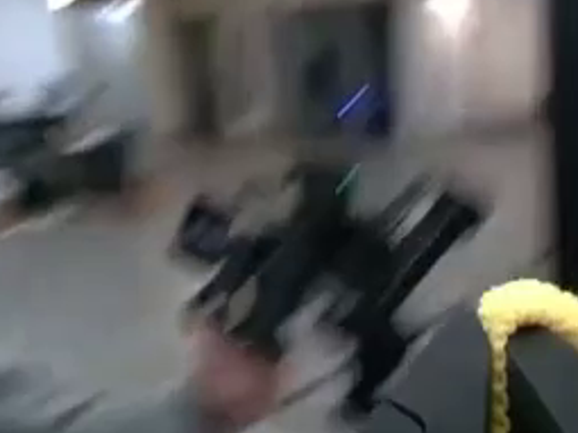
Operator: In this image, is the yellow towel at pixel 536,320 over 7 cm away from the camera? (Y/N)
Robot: Y.
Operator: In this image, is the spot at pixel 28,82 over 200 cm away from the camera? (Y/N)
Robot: Y.
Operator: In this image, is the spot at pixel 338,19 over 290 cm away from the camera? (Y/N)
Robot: Y.
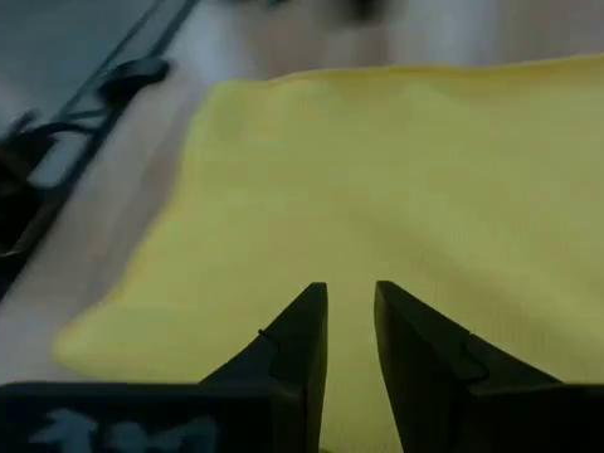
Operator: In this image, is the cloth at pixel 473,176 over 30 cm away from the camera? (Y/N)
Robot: N.
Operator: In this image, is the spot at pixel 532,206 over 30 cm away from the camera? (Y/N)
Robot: N.
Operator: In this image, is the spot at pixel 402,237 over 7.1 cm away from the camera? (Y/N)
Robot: Y.
